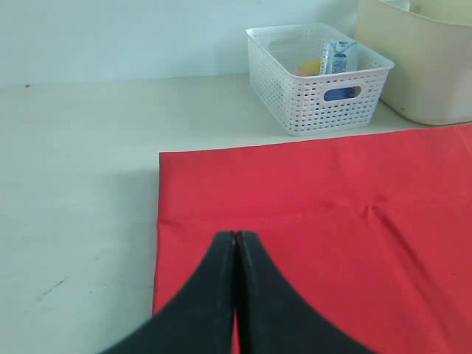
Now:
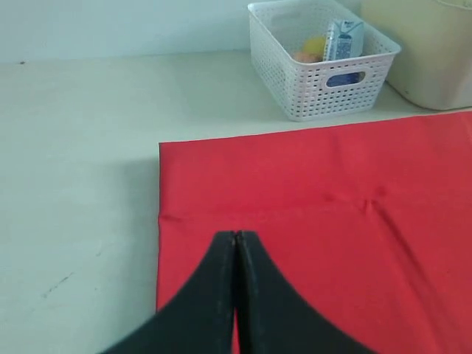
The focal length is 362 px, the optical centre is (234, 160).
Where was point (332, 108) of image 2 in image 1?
[330, 123]
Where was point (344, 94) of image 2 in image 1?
[341, 108]
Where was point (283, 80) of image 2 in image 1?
[281, 95]
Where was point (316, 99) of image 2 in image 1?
[313, 113]
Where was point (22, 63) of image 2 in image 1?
[27, 86]
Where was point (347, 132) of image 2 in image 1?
[345, 143]
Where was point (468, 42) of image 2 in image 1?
[459, 56]
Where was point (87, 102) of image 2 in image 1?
[90, 120]
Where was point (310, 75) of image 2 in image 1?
[307, 89]
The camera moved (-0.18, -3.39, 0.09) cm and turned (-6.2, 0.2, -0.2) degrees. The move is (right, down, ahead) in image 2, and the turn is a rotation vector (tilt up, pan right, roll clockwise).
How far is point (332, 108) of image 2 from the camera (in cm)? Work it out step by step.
Match in image 1: (330, 123)
Lens distortion: small
Corrected for the turn = (330, 123) rotated by (6.2, -0.2, 0.2) degrees = (330, 83)
Shift in y = 83 − 108 = -25 px
Pixels from centre = 83 − 160 = -77 px
Depth = (focal length × move down − pixels from centre × move ahead) / shift = (362 × (-3.39) − (-77) × 0.09) / (-25) = (-1227.18 − (-6.93)) / (-25) = -1220.25 / (-25) = 48.8 cm
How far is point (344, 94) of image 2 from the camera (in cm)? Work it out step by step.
Match in image 1: (341, 108)
Lens distortion: small
Corrected for the turn = (341, 108) rotated by (6.2, -0.2, 0.2) degrees = (342, 68)
Shift in y = 68 − 94 = -26 px
Pixels from centre = 68 − 160 = -92 px
Depth = (focal length × move down − pixels from centre × move ahead) / shift = (362 × (-3.39) − (-92) × 0.09) / (-26) = (-1227.18 − (-8.28)) / (-26) = -1218.9 / (-26) = 46.9 cm
